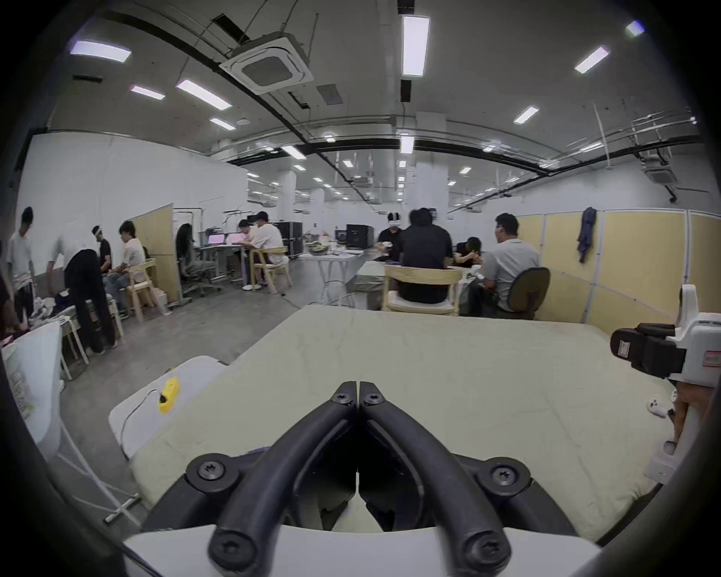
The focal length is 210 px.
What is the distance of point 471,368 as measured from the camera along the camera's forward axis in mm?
635

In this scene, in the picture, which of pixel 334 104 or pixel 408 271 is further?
pixel 334 104

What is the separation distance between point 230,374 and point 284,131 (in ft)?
23.913

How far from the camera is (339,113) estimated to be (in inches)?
212.31

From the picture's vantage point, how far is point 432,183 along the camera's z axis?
5.853m

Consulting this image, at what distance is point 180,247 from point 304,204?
5972 millimetres

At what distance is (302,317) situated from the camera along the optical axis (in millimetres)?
1010

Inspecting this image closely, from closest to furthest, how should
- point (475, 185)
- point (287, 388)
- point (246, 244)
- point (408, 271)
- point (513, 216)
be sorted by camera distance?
point (287, 388) → point (408, 271) → point (513, 216) → point (246, 244) → point (475, 185)

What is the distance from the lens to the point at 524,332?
0.872 m

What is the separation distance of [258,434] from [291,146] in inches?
255.11

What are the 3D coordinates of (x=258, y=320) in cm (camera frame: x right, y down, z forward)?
(-108.0, 32.6, 208.5)

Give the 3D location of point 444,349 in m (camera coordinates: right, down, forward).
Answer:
(0.319, 0.229, 0.756)

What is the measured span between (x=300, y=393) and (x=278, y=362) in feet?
0.565

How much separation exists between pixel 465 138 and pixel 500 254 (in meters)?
6.339

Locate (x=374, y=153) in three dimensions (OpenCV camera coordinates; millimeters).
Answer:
(474, -4897, 6639)

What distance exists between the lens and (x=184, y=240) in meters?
2.370

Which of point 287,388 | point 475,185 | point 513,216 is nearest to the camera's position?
point 287,388

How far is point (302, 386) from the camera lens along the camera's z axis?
0.547 m

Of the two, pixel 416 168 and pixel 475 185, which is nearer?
pixel 416 168

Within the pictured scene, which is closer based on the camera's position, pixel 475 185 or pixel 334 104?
pixel 334 104

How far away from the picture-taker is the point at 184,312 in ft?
6.801

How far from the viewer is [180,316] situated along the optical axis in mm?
1957

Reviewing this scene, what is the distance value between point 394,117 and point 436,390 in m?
6.708
